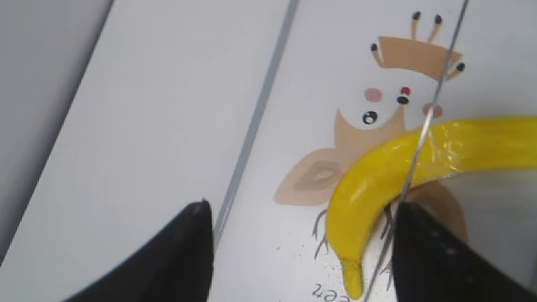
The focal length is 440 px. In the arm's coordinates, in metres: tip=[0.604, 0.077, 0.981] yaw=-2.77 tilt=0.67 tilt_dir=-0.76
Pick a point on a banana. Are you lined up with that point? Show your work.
Banana: at (436, 163)
Where the gripper would land if it went straight down: (392, 233)
Offset right in the picture ≈ 0.033 m
Offset up in the picture ≈ 0.043 m
Picture right, in the arm's axes = (cos(yaw), sin(yaw)) = (cos(-2.77), sin(-2.77)) = (-0.932, -0.363)
Picture up, in the arm's axes = (-sin(yaw), cos(yaw)) = (0.363, -0.932)
Move = offset right × picture right + offset up × picture up = 0.033 × (-0.932, -0.363) + 0.043 × (0.363, -0.932) = (-0.015, -0.052) m
New position = tip + move = (0.604, 0.077) + (-0.015, -0.052) = (0.589, 0.025) m
Length of the move = √((-0.015)² + (-0.052)²) = 0.054 m
Lined up (within 0.02 m)? 0.054 ≥ 0.02, so no
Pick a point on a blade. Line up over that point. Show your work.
Blade: at (421, 145)
Where the gripper would land if it went straight down: (392, 233)
Offset right in the picture ≈ 0.024 m
Offset up in the picture ≈ 0.054 m
Picture right, in the arm's axes = (cos(yaw), sin(yaw)) = (cos(-2.77), sin(-2.77)) = (-0.932, -0.363)
Picture up, in the arm's axes = (-sin(yaw), cos(yaw)) = (0.363, -0.932)
Move = offset right × picture right + offset up × picture up = 0.024 × (-0.932, -0.363) + 0.054 × (0.363, -0.932) = (-0.003, -0.059) m
New position = tip + move = (0.604, 0.077) + (-0.003, -0.059) = (0.601, 0.018) m
Length of the move = √((-0.003)² + (-0.059)²) = 0.059 m
Lined up before the move (within 0.02 m)? 0.059 ≥ 0.02, so no
